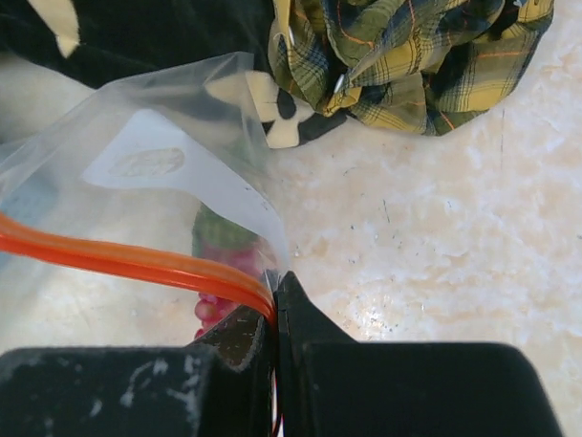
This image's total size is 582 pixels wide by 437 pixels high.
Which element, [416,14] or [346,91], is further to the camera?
[416,14]

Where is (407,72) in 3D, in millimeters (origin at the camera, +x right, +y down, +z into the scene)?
(91, -114, 294)

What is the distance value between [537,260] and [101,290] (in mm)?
444

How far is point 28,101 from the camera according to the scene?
38.8 cm

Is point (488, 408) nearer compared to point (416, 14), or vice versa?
point (488, 408)

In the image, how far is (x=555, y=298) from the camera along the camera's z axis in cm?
37.8

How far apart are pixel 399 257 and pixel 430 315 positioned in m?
0.07

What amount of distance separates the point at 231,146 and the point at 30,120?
8.42 inches

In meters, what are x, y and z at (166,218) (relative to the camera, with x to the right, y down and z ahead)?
(-0.129, 0.000, 0.388)

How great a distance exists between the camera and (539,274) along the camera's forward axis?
0.38 metres

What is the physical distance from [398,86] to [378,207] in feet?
0.40

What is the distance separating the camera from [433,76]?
36.8 cm

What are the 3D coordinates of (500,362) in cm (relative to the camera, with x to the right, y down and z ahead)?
(1.9, 1.3, 3.3)

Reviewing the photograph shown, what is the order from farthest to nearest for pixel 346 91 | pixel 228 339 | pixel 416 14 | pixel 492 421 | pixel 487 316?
pixel 487 316 → pixel 416 14 → pixel 346 91 → pixel 228 339 → pixel 492 421

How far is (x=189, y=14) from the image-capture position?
26.9 cm

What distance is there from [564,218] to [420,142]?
0.17 metres

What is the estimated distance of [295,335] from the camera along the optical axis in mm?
81

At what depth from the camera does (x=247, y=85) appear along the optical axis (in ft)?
1.07

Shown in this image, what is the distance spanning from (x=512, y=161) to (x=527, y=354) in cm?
19.8

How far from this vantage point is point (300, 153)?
1.272 feet

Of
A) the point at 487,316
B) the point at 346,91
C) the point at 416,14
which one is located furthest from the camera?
the point at 487,316

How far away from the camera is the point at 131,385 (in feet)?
0.10
